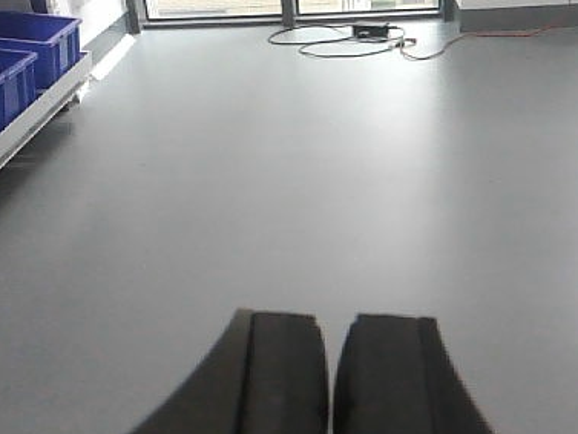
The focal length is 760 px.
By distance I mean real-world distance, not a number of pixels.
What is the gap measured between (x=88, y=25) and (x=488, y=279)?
2.275m

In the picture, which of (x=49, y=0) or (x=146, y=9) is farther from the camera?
(x=146, y=9)

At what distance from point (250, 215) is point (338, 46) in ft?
5.059

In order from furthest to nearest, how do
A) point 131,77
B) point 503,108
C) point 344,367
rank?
point 131,77, point 503,108, point 344,367

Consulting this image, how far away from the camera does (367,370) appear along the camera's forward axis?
0.108 meters

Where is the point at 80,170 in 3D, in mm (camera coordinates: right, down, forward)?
(-648, -144, 2388)

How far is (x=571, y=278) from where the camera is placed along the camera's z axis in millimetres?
1648

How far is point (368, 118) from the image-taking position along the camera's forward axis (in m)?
2.570

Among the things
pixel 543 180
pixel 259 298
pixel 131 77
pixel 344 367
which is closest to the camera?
pixel 344 367

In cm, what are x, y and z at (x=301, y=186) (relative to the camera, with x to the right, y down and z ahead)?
(3.6, -8.7, 215.8)

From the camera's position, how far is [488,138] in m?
2.342

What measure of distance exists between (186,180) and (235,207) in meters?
0.261

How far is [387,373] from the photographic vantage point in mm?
108

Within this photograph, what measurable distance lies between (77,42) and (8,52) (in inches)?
16.75

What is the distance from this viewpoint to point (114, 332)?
1.621 m

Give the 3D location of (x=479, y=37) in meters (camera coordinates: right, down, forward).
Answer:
(0.832, -0.785, 3.284)

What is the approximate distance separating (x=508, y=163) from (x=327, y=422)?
2172 mm

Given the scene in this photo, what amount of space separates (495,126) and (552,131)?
0.173 m

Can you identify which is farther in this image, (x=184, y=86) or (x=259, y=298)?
(x=184, y=86)

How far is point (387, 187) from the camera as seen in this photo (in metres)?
2.102

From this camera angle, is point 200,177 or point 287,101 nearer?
point 200,177

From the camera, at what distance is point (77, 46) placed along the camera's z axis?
105.74 inches

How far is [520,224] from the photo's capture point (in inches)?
73.55
